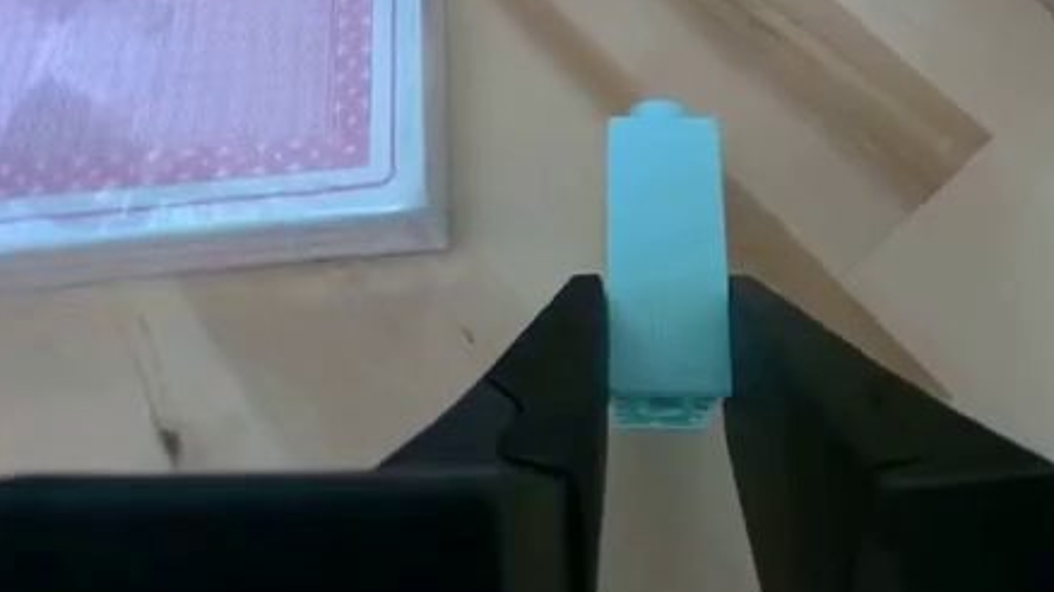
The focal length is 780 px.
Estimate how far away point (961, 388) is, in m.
0.127
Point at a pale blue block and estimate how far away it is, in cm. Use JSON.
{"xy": [662, 263], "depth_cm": 10.0}
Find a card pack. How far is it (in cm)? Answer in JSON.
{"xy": [147, 80], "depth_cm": 12.8}
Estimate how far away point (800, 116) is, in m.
0.147
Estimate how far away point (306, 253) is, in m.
0.131
